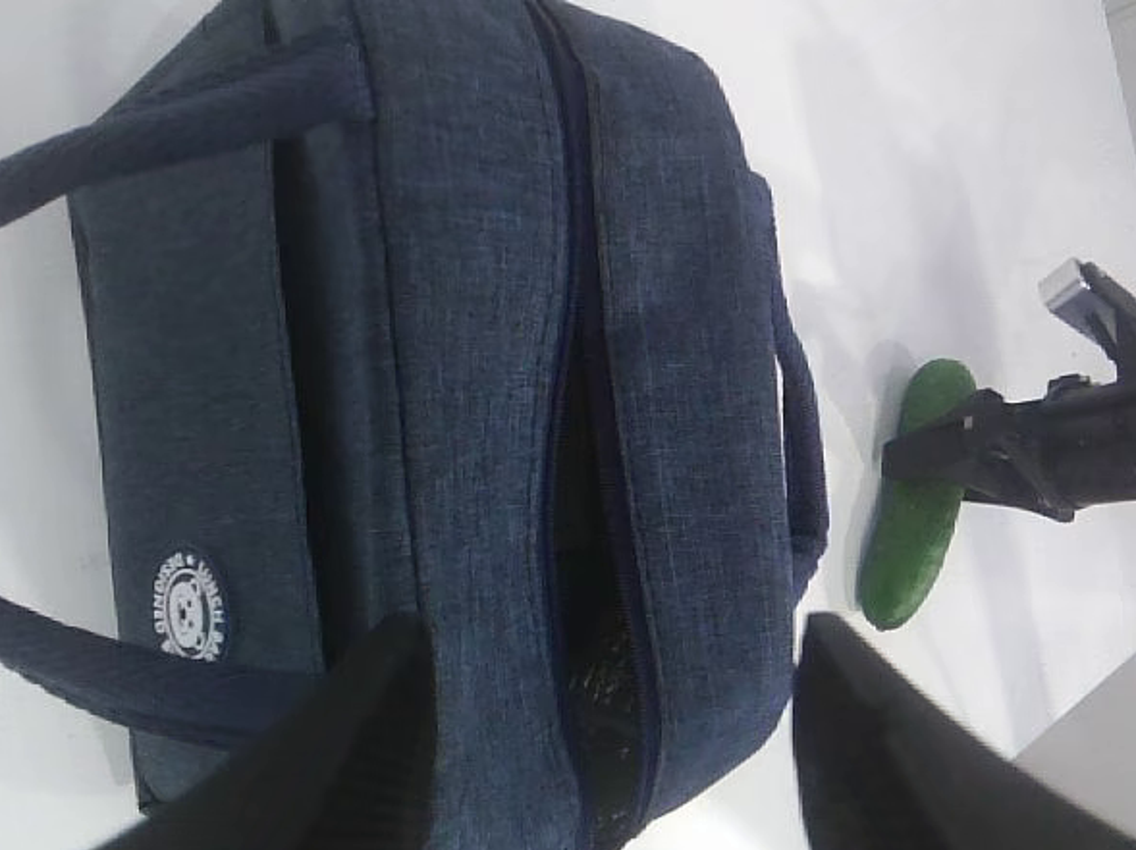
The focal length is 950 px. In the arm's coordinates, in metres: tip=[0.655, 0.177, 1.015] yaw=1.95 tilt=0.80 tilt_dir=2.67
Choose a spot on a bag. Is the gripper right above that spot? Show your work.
Bag: at (438, 322)
Going straight down, the gripper lands at: (143, 594)
Gap right in the image ≈ 0.008 m
Gap up in the image ≈ 0.059 m
Image right, in the arm's axes = (cos(yaw), sin(yaw)) = (cos(1.95), sin(1.95)) = (-0.370, 0.929)
Image up, in the arm's axes = (-sin(yaw), cos(yaw)) = (-0.929, -0.370)
Move = gap right × image right + gap up × image up = 0.008 × (-0.370, 0.929) + 0.059 × (-0.929, -0.370) = (-0.058, -0.014) m
Target = tip + move = (0.655, 0.177) + (-0.058, -0.014) = (0.597, 0.163) m
Distance to move = √((-0.058)² + (-0.014)²) = 0.060 m
Lined up (within 0.02 m)? 0.060 ≥ 0.02, so no
